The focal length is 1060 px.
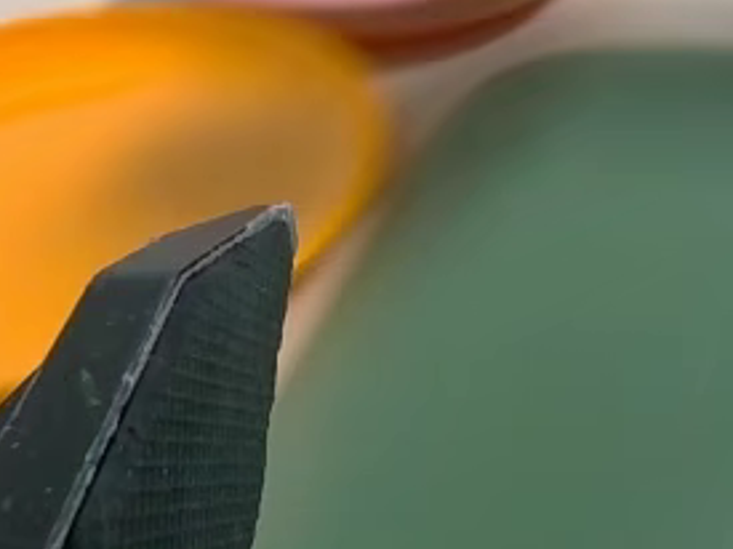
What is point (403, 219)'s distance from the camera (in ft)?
1.034

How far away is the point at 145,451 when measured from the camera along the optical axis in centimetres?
7.1

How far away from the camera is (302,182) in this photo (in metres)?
0.329

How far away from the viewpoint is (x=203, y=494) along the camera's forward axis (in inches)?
3.18

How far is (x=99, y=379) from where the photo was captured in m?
0.071

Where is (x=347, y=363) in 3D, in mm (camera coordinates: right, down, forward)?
(-4, 22, 273)

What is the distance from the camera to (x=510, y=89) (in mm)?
368

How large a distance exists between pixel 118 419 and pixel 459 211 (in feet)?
0.824

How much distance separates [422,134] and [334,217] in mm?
65

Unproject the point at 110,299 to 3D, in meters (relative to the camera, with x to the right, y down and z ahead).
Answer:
(-0.018, 0.002, 0.079)

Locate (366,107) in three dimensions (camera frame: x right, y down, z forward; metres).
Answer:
(0.000, -0.054, 0.337)

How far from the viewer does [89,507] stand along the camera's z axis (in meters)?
0.065

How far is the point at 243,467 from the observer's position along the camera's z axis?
9.2 cm

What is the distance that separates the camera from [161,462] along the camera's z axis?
0.240 feet
